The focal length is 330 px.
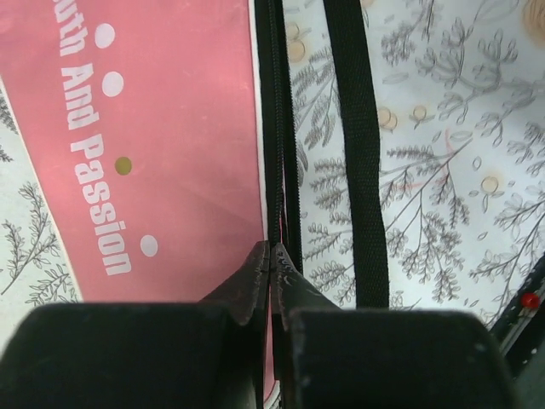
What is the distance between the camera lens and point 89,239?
0.163m

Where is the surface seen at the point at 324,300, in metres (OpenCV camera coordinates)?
(0.013, 0.024, 0.085)

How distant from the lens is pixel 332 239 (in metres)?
0.184

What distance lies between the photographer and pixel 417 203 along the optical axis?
181 mm

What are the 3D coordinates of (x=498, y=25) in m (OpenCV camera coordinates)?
(0.121, -0.097, 0.176)

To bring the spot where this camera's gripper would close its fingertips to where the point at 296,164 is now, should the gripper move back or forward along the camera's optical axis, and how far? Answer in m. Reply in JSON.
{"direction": "forward", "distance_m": 0.024}

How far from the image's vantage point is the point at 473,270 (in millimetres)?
181

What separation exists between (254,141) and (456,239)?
0.122m

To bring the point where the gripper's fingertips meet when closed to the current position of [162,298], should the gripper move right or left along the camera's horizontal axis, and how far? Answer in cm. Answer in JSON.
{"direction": "left", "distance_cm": 5.1}

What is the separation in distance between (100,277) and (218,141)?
0.295 ft

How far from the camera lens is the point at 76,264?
0.547ft

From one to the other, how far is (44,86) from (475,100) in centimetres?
22.3

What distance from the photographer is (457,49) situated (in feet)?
0.583

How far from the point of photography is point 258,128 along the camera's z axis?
0.156m

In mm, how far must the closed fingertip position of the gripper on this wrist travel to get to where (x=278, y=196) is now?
26

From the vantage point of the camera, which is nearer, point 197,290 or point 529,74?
point 197,290

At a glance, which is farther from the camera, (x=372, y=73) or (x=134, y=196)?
(x=372, y=73)

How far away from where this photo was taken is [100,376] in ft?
0.099

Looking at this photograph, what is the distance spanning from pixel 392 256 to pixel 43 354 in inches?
6.91

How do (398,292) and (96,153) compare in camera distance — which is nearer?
(96,153)

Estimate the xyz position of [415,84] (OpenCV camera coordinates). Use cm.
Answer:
(7.7, -6.7, 17.9)

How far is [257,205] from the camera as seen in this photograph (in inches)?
6.04

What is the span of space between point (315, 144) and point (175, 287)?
104 millimetres

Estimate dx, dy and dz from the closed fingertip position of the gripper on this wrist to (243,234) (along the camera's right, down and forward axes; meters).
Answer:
(-0.012, -0.007, 0.004)

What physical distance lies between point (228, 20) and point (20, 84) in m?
0.110
